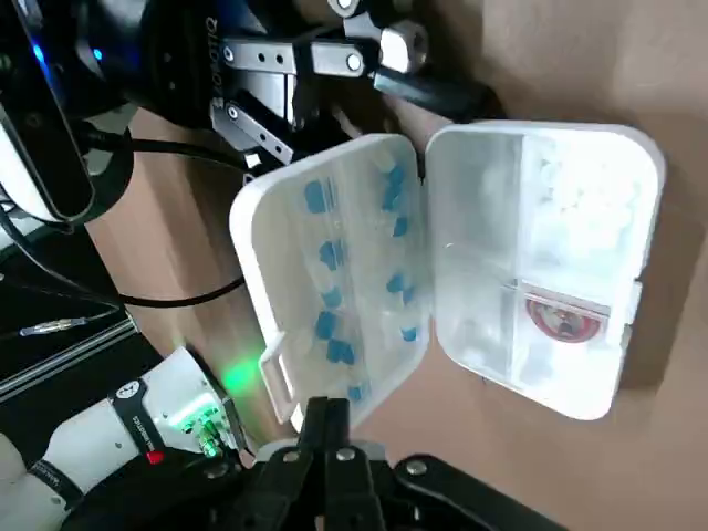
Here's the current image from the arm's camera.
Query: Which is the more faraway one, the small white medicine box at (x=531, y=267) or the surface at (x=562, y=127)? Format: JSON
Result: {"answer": "small white medicine box at (x=531, y=267)"}
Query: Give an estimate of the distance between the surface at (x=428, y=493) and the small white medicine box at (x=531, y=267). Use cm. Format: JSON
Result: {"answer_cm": 9.0}
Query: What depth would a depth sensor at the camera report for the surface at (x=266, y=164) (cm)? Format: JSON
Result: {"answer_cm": 21.3}
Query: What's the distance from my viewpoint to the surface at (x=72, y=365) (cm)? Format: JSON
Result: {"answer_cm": 124.6}
